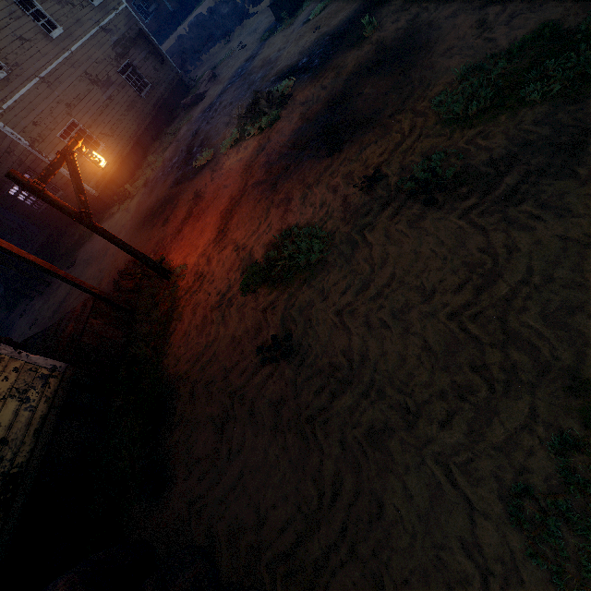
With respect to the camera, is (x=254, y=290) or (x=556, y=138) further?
(x=254, y=290)

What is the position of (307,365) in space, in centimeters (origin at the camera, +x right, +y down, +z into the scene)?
(16, 91, 386)

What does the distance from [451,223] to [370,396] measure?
238 centimetres

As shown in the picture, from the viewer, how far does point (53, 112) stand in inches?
522

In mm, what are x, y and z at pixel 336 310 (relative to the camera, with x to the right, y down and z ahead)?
(565, 209, 4062)

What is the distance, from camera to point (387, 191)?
470 centimetres

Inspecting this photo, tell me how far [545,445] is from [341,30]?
39.6ft

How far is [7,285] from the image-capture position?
54.9 ft

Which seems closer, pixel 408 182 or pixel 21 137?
pixel 408 182

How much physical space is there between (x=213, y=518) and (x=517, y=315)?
13.2 ft

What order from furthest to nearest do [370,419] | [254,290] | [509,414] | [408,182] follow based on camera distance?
[254,290]
[408,182]
[370,419]
[509,414]

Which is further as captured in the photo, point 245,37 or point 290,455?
point 245,37

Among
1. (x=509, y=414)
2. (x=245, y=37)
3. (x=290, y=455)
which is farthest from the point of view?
(x=245, y=37)

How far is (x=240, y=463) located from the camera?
369cm

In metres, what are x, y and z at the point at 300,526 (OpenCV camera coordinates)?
(0.05, 2.31, 2.96)

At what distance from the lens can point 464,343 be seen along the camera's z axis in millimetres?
2986

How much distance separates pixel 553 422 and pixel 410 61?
711cm

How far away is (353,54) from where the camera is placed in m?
8.00

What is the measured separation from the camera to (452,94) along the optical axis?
5.00 meters

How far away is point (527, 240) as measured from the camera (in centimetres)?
313

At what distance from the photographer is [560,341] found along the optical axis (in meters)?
2.56

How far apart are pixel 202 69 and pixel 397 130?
77.5 ft

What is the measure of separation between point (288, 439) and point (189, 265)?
505 centimetres
